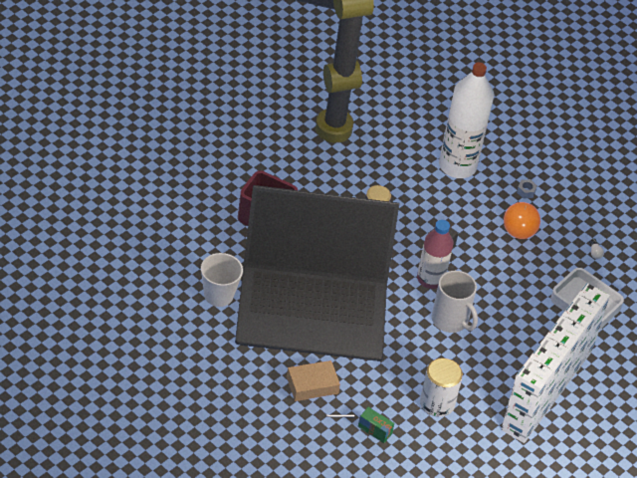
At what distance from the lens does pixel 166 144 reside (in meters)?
5.298

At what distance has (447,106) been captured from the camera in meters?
5.473

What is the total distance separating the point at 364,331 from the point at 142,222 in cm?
55.2

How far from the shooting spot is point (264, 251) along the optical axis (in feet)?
16.589

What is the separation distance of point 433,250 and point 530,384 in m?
0.430

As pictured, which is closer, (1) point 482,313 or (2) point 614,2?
(1) point 482,313

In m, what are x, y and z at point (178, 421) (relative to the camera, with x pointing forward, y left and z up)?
(4.802, 0.284, -0.371)

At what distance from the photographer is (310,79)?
5482mm

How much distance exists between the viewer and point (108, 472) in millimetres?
4703

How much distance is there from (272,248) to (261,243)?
0.086 feet

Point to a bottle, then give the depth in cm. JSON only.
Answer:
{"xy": [435, 255], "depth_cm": 502.3}

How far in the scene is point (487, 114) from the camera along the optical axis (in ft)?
17.034

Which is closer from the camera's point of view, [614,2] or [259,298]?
[259,298]

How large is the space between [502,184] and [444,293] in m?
0.466

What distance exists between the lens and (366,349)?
4963 mm

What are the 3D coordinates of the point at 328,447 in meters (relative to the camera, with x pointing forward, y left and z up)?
(4.801, -0.021, -0.424)

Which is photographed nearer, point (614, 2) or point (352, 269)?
point (352, 269)

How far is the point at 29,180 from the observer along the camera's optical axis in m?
5.184

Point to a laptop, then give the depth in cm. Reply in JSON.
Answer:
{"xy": [316, 273], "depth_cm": 507.8}
